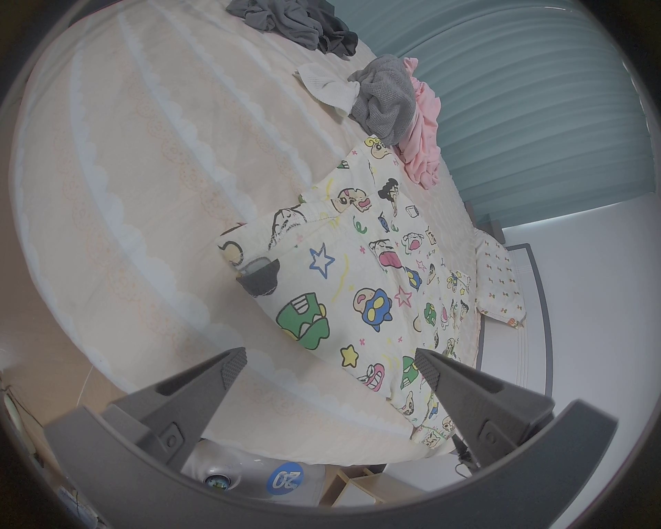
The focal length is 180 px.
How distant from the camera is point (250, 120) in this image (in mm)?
136

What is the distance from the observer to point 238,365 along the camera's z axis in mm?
80

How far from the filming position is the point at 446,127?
3.208 ft

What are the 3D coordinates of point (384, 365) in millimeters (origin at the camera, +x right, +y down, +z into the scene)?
(63, 115, 183)

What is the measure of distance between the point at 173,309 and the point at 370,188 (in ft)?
0.74

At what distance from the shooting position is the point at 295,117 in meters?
0.17

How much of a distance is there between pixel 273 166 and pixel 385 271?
0.16 m

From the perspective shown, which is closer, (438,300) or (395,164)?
(395,164)

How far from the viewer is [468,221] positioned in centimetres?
99.0

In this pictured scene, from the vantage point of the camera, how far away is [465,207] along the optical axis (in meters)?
1.33

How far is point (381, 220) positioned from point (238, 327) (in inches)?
6.85

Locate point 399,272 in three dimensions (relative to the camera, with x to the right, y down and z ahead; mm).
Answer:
(79, 9, 194)

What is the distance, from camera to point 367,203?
0.19 metres

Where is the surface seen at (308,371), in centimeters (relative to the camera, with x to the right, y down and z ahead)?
(-1.8, 9.0, 13.7)

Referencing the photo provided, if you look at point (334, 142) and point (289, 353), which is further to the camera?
point (334, 142)

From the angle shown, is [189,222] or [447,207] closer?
[189,222]

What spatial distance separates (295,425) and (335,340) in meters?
0.09

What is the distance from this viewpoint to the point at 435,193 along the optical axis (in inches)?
20.04

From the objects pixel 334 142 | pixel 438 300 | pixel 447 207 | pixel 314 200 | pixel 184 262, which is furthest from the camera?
pixel 447 207

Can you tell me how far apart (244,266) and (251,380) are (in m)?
0.08

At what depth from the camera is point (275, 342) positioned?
0.406ft

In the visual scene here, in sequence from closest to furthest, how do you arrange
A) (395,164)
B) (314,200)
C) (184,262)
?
(184,262), (314,200), (395,164)

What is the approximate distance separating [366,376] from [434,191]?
22.51 inches
